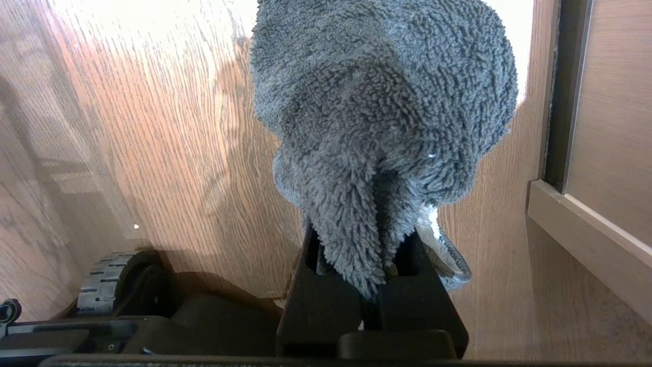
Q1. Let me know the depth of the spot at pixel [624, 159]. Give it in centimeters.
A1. 32.4

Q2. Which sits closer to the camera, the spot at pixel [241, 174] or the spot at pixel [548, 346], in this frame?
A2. spot at pixel [241, 174]

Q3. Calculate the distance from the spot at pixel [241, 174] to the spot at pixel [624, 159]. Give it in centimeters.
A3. 45.6

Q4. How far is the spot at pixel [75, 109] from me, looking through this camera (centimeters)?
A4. 44.9

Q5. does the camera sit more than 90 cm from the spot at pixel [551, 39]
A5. nope

